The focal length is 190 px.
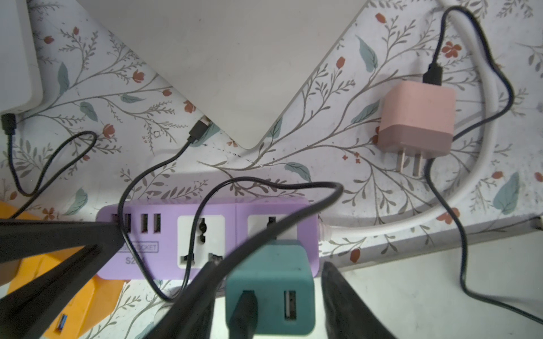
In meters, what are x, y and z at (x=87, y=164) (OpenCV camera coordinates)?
(-0.165, -0.001, 0.173)

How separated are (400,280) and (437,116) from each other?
0.114 metres

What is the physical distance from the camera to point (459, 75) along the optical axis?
0.525 ft

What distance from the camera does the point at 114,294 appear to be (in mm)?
157

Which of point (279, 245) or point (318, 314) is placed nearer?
point (279, 245)

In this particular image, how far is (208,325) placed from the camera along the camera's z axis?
0.084 meters

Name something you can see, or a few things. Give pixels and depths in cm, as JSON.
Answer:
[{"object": "laptop", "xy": [229, 58], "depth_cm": 15.6}, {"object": "strip", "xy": [170, 206], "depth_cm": 13.7}, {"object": "charger", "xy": [270, 293], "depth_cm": 8.2}]

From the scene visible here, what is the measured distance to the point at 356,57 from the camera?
16.5 centimetres

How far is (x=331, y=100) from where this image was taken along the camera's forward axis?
16.4 cm

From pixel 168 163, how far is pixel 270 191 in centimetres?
9.3

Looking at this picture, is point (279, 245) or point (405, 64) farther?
point (405, 64)

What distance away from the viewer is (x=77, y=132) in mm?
175

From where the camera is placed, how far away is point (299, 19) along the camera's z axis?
153 millimetres

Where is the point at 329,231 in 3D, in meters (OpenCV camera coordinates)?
(0.049, 0.049, 0.153)

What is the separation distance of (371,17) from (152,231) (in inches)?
9.51

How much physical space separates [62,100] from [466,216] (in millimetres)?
367

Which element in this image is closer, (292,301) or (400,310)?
(292,301)

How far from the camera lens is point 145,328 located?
162mm
